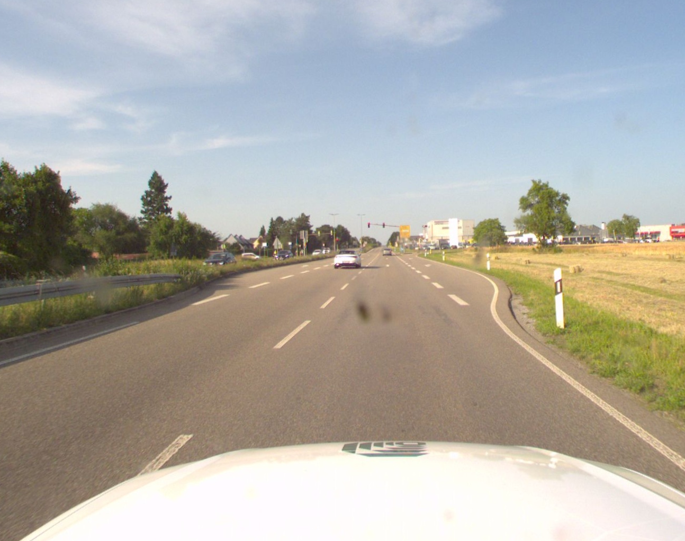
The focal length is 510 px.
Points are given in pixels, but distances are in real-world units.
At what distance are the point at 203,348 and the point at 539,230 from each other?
205ft

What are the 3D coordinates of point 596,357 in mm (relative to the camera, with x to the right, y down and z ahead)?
(3431, 1141, 6717)

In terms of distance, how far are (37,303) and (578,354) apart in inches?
381

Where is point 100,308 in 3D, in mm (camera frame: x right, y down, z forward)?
(-5148, 790, 11512)

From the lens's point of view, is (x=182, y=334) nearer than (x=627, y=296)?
Yes

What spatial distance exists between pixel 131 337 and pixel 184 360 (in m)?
2.52

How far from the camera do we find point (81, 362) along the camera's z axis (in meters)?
7.24

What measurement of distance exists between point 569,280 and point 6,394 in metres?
22.8

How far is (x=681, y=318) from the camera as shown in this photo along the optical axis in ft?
36.1

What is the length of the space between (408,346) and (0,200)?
41591mm

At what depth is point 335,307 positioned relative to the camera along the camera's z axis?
43.5ft

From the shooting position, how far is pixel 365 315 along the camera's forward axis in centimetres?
1156

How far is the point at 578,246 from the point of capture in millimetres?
64989

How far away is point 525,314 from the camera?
11.6 metres

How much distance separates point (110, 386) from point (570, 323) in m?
7.82

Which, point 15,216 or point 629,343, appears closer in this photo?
point 629,343

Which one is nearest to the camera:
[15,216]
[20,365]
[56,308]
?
[20,365]

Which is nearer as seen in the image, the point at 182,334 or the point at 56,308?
the point at 182,334

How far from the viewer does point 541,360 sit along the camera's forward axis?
22.0ft

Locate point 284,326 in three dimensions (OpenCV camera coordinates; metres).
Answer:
(-1.07, 1.06, 10.13)

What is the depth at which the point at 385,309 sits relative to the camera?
1250cm

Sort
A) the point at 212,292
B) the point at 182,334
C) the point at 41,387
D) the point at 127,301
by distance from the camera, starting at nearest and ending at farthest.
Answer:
the point at 41,387
the point at 182,334
the point at 127,301
the point at 212,292

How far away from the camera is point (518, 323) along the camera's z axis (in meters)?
10.1
